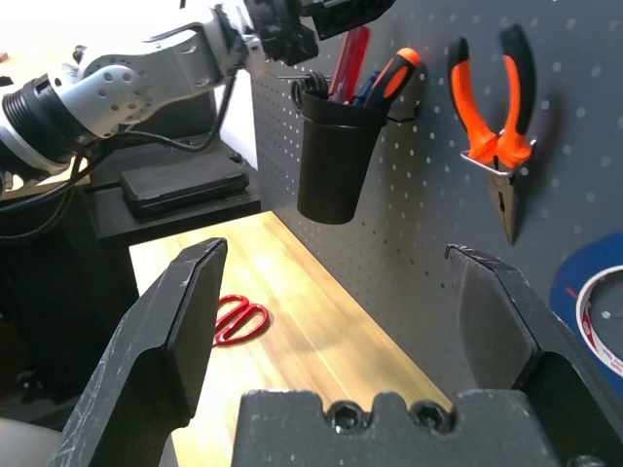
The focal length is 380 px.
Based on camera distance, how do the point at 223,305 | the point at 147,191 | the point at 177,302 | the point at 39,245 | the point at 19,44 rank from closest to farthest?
the point at 177,302
the point at 223,305
the point at 39,245
the point at 147,191
the point at 19,44

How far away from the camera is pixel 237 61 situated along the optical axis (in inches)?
11.37

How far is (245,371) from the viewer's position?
1.559ft

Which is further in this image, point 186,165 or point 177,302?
point 186,165

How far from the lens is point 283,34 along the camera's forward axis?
10.86 inches

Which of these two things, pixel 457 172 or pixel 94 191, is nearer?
pixel 457 172

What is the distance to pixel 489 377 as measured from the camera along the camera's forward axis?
0.308 feet

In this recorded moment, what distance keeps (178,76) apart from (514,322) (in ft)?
0.896

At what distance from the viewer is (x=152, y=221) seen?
3.303ft

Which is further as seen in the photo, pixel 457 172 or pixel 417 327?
pixel 417 327

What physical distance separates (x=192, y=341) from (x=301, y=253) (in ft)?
1.984

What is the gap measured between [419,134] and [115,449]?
0.363 metres

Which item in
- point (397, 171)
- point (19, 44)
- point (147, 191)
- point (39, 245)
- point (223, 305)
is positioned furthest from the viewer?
point (19, 44)

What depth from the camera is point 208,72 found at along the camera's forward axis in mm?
287

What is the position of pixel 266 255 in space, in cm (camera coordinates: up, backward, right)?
(-3.7, -69.5, -7.1)

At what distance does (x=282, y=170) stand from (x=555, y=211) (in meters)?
0.510

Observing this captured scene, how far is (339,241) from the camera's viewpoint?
588 mm

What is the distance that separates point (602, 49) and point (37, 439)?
0.578m

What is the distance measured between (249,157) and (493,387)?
4.275ft

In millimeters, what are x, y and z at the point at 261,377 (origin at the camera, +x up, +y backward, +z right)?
(-172, -468, -54)

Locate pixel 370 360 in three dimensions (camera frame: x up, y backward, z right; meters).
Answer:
(-0.159, -0.488, 0.082)

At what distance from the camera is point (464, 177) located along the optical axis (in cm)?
33.5

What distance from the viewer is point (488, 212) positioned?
32.2cm
